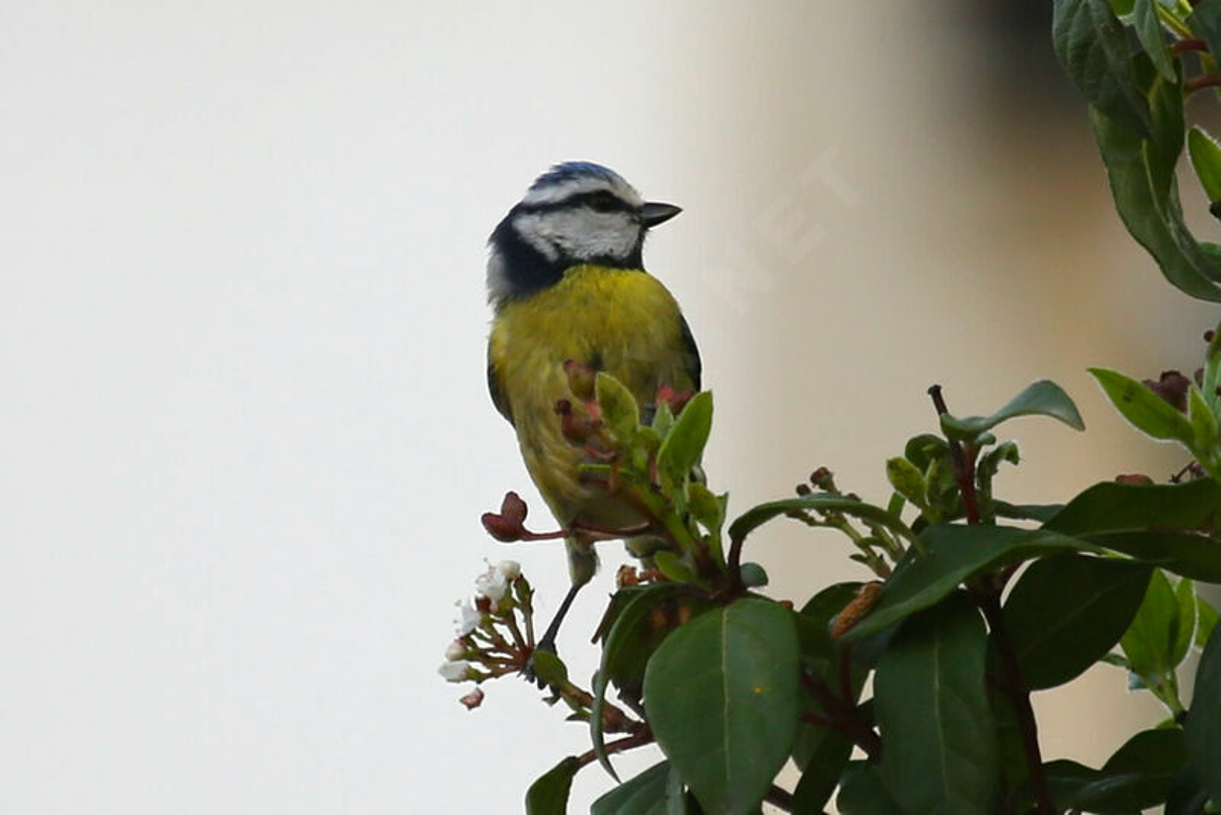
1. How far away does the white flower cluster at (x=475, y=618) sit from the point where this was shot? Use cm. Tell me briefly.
The white flower cluster at (x=475, y=618) is at a depth of 45 centimetres.
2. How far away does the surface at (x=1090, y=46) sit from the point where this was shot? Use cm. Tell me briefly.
The surface at (x=1090, y=46) is at a depth of 44 centimetres.
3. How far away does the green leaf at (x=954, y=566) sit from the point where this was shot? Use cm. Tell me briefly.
The green leaf at (x=954, y=566) is at a depth of 41 centimetres.
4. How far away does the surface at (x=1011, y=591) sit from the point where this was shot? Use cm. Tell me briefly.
The surface at (x=1011, y=591) is at a depth of 43 centimetres.
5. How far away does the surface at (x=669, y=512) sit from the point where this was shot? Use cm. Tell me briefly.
The surface at (x=669, y=512) is at a depth of 43 centimetres.
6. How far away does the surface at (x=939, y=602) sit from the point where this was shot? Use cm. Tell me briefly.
The surface at (x=939, y=602) is at a depth of 41 centimetres.
